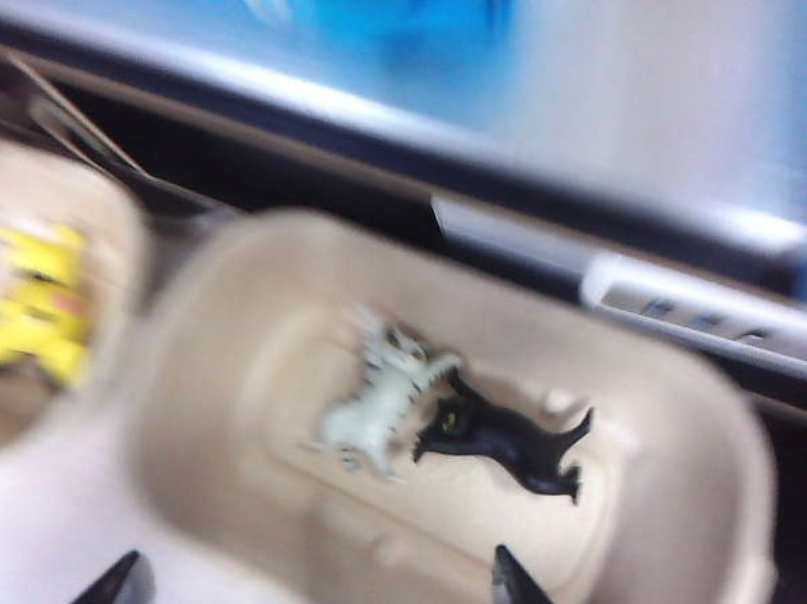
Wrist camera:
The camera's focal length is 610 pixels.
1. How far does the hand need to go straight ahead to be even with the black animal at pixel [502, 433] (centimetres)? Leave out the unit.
9.9
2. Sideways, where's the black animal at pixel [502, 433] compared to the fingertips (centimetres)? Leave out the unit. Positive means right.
4.8
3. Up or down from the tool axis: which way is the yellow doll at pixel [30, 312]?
down
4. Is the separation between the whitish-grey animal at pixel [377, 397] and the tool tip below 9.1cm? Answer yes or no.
no
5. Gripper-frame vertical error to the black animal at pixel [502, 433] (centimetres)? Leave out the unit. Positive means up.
-6.1
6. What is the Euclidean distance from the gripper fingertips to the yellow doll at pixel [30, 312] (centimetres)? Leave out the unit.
20.2
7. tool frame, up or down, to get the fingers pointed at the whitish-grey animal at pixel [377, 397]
down
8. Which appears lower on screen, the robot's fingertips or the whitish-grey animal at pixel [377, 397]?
the robot's fingertips
